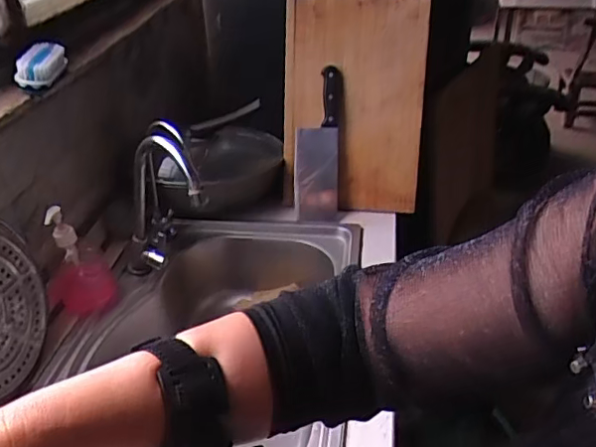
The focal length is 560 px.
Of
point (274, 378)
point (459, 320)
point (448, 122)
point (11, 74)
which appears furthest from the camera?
point (448, 122)

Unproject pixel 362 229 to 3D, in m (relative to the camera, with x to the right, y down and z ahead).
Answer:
(0.122, 0.012, 1.067)

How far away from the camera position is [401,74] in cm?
105.5

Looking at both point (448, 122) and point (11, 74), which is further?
point (448, 122)

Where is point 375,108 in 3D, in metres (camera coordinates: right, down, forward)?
(0.150, -0.221, 1.076)

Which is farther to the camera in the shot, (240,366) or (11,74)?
(11,74)

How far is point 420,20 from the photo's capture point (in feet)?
3.371

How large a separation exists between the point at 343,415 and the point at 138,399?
0.463 ft

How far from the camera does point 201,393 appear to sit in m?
0.309

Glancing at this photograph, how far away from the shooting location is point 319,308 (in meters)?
0.355

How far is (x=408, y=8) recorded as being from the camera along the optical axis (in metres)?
1.019

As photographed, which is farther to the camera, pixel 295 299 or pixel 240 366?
pixel 295 299

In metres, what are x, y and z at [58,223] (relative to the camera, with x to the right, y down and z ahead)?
(-0.361, -0.001, 0.843)

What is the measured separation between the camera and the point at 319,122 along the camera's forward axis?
112.9cm

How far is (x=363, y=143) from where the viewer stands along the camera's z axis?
107.6 centimetres

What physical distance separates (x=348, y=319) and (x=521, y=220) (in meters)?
0.120

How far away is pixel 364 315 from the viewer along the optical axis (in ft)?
1.128

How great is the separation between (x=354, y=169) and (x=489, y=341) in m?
0.817

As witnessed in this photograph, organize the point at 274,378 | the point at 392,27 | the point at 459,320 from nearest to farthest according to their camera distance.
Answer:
the point at 459,320 < the point at 274,378 < the point at 392,27

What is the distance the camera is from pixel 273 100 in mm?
1182

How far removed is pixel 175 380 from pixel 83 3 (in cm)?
103.0

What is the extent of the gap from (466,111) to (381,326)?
3.924 feet

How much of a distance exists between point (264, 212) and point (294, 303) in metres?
0.781
